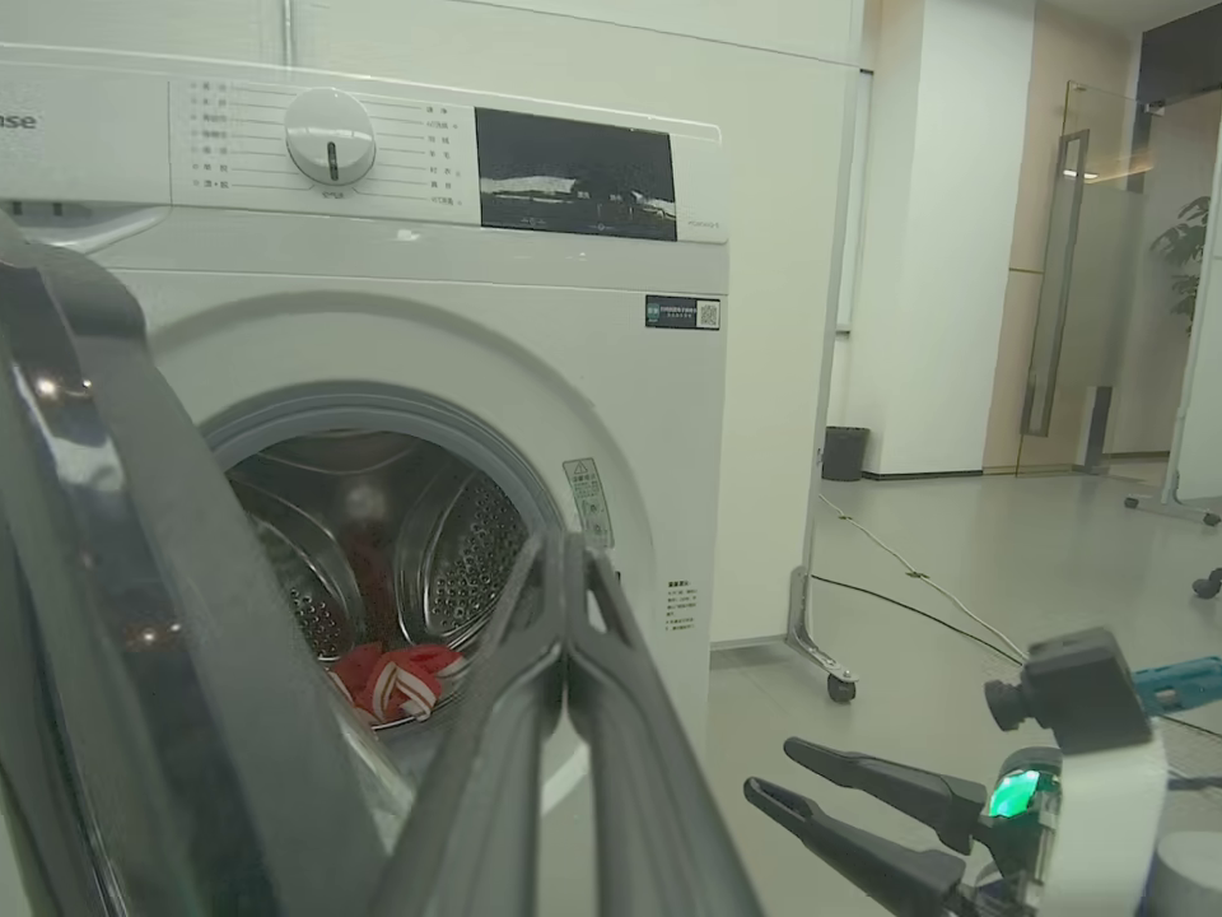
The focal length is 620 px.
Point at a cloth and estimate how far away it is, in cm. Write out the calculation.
Position in the image: (390, 683)
Endpoints: (398, 650), (398, 718)
Size in pixels = 718 - 650 = 68 px
Physical size ≈ 6.3 cm
Depth = focal length × physical size / size in pixels = 620 × 6.3 / 68 = 57.4 cm
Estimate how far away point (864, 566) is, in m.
2.04
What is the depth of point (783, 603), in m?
1.33
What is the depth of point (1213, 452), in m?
2.90
